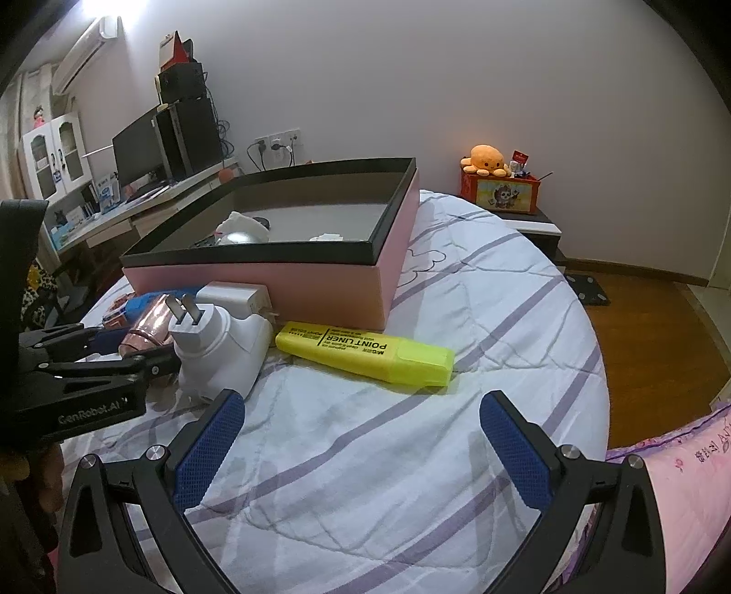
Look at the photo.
- which of the spot at pixel 186,267 and the spot at pixel 320,528 does the camera see from farther away
A) the spot at pixel 186,267 B) the spot at pixel 320,528
- A) the spot at pixel 186,267
- How far away does the spot at pixel 482,188 sit from the point where this was shot?
A) 97.6 centimetres B) 198.6 centimetres
- A) 97.6 centimetres
- What's the distance to the spot at pixel 295,121 from the camera position?
A) 106.5 centimetres B) 503.3 centimetres C) 231.6 centimetres
- A) 106.5 centimetres
- How much is the distance from the spot at pixel 482,188 to the spot at pixel 295,121?
A) 9.0 centimetres B) 41.3 centimetres C) 88.3 centimetres D) 19.3 centimetres
- C) 88.3 centimetres
- Can you tell how far the spot at pixel 290,373 is from the camera?
A) 7.0 centimetres B) 15.5 centimetres
- B) 15.5 centimetres
- Give me the depth of the spot at pixel 425,338.
A) 69.2 centimetres B) 16.1 centimetres C) 7.8 centimetres D) 33.3 centimetres
- B) 16.1 centimetres
